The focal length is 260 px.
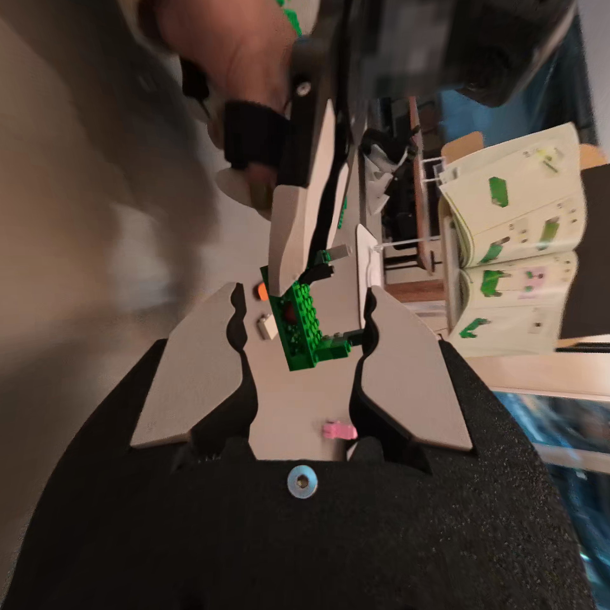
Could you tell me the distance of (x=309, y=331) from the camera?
0.147 meters

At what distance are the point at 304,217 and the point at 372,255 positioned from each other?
49.1 cm

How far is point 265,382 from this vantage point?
24.1 cm

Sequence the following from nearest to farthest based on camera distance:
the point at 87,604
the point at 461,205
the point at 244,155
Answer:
the point at 87,604
the point at 244,155
the point at 461,205

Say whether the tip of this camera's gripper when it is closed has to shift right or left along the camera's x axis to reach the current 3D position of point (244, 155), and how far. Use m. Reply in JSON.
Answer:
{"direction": "left", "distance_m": 0.028}

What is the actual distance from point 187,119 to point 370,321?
199 mm

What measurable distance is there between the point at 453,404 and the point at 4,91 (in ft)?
0.679

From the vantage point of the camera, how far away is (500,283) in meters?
0.420

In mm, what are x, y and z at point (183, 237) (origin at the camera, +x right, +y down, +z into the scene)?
(-83, -47, 176)

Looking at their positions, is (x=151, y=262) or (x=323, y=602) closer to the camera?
(x=323, y=602)

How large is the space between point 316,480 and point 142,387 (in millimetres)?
54

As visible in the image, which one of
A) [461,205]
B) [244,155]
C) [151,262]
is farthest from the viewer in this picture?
[461,205]

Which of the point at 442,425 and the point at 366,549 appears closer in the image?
the point at 366,549

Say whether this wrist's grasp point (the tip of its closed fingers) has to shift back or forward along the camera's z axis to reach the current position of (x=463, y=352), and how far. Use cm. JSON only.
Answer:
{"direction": "forward", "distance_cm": 35.6}

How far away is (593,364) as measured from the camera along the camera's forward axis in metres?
2.782

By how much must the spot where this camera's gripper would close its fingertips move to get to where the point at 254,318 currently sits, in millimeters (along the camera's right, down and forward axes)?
(-46, 22, 91)

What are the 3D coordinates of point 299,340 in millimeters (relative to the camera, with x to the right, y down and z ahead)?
(-3, 21, 155)

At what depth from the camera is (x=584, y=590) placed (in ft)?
0.134

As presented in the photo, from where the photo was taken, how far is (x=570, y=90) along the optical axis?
10.125ft

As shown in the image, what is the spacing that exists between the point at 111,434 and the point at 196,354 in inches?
1.13

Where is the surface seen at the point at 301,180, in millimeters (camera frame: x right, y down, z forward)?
(-2, -54, 111)

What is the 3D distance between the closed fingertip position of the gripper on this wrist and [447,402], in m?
0.091

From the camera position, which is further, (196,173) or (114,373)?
(196,173)

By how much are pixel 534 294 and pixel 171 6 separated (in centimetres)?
55.8

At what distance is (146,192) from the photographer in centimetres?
15.6

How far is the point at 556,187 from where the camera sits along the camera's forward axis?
1.262 ft

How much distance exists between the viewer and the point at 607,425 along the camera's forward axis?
9.550 feet
